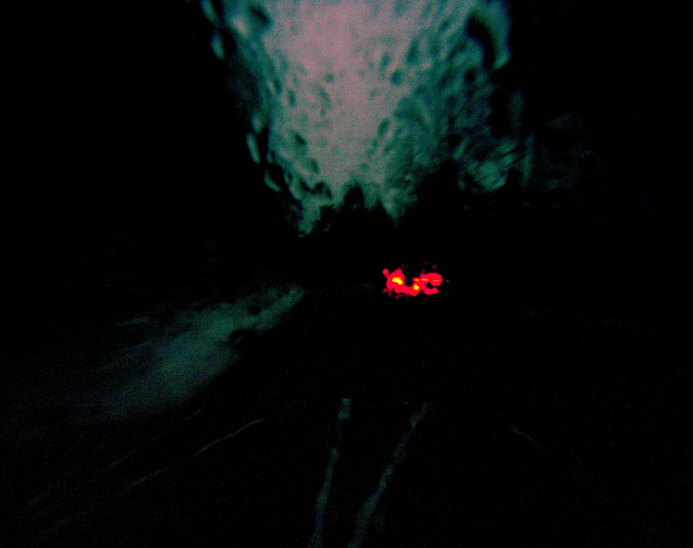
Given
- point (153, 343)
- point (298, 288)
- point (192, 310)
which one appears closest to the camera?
point (153, 343)

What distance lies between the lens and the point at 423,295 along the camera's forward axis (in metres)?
8.03

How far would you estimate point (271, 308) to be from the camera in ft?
37.3

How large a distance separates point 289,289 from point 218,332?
15.4 metres

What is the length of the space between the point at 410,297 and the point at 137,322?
22.9 ft

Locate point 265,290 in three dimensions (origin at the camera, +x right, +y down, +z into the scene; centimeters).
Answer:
(-476, 81, 1412)

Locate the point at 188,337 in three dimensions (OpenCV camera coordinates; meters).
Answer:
(-3.49, 1.33, 5.34)

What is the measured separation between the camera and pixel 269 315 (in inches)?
388

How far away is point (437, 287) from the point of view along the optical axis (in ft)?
26.3

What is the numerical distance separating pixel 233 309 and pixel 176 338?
9.56 feet

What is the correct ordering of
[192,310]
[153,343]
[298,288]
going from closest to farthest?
1. [153,343]
2. [192,310]
3. [298,288]

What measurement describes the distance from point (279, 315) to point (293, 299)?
621cm

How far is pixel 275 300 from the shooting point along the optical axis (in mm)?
13550

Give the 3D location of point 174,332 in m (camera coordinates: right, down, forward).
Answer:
(-3.67, 1.18, 5.16)

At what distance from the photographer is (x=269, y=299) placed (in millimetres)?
12919

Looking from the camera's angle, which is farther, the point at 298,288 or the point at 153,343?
the point at 298,288

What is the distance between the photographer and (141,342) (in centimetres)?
428

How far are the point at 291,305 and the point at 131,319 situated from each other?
27.2ft

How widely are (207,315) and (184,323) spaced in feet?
3.36

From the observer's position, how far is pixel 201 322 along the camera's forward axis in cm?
610

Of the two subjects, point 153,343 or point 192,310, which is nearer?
point 153,343

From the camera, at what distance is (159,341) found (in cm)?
465
